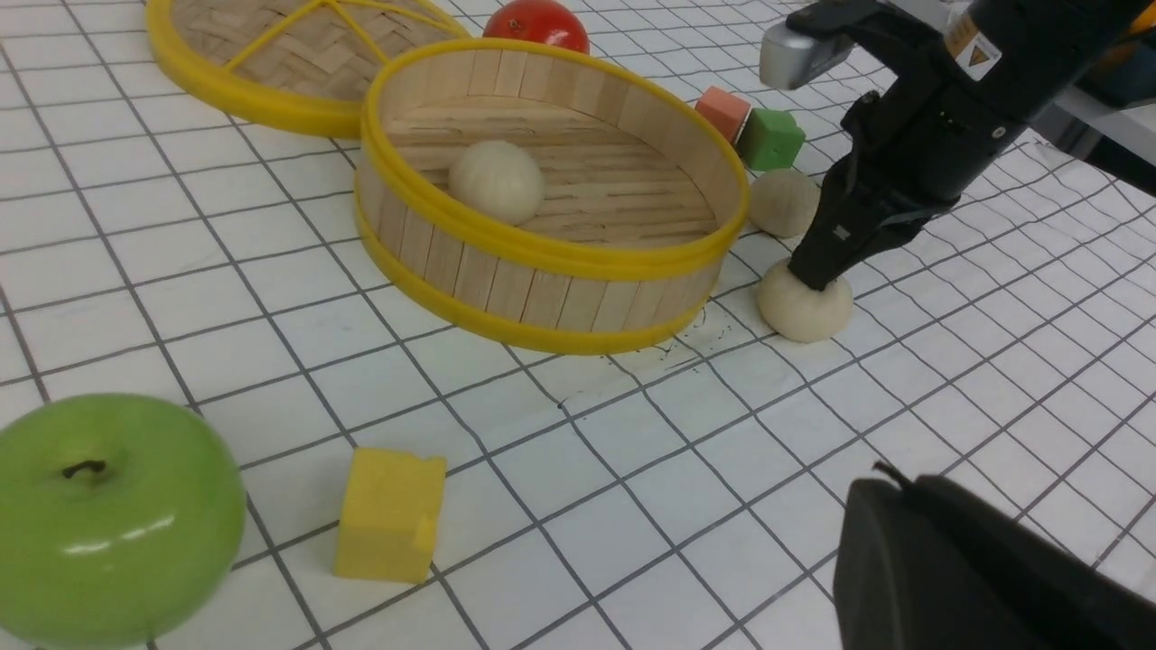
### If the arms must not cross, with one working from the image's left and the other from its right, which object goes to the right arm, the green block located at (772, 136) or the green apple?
The green block

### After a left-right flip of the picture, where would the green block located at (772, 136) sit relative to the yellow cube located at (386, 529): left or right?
Left

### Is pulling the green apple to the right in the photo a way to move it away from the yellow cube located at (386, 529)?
No

